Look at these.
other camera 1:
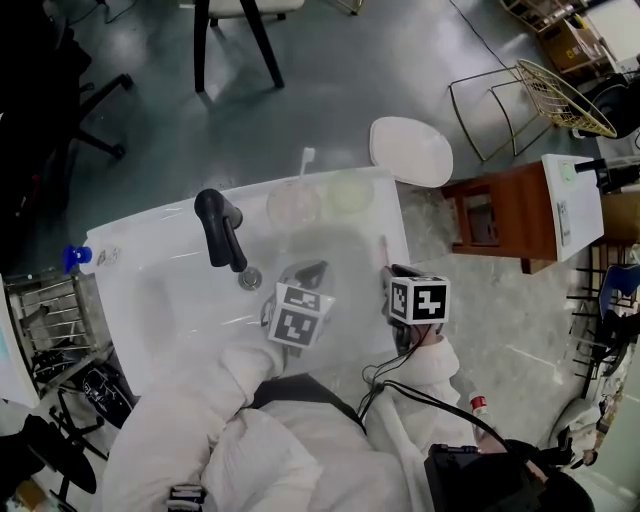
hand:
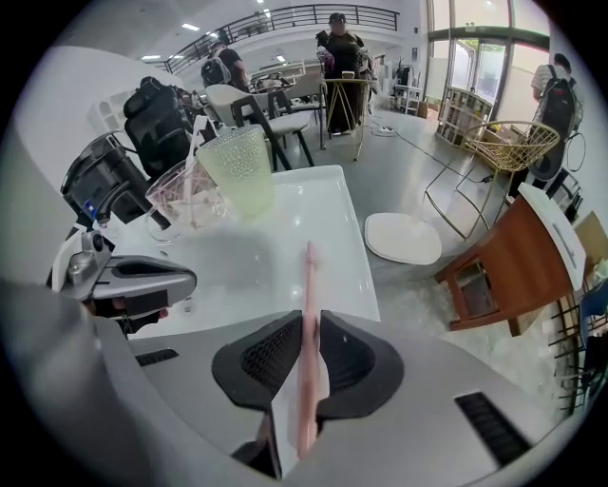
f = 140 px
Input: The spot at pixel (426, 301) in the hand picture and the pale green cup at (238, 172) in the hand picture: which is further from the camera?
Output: Probably the spot at pixel (426, 301) in the hand picture.
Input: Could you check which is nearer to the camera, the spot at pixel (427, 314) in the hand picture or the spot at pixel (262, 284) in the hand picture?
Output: Looks like the spot at pixel (262, 284) in the hand picture.
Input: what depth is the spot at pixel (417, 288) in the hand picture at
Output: 760 mm.
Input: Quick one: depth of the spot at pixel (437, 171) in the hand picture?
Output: About 973 mm.
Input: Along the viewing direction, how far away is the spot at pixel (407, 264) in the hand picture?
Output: That's 581 mm.
